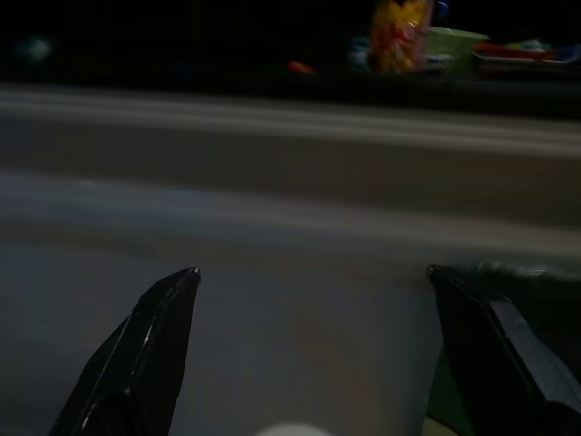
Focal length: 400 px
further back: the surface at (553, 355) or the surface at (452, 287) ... the surface at (452, 287)
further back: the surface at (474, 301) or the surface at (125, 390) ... the surface at (474, 301)
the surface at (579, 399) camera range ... 7 centimetres
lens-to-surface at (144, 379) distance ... 7 centimetres
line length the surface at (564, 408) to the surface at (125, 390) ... 7 centimetres
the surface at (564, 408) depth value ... 7 centimetres
